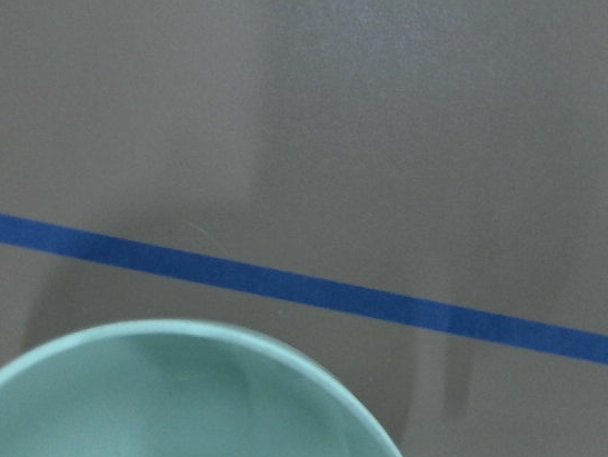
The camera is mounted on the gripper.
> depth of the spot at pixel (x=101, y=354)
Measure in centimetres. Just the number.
15.4
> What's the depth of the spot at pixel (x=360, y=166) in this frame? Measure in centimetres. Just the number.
17.5
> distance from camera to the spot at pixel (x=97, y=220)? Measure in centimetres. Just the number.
17.9
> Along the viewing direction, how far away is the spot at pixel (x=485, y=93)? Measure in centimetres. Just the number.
17.2
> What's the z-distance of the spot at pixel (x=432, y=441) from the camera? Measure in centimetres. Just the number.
17.8
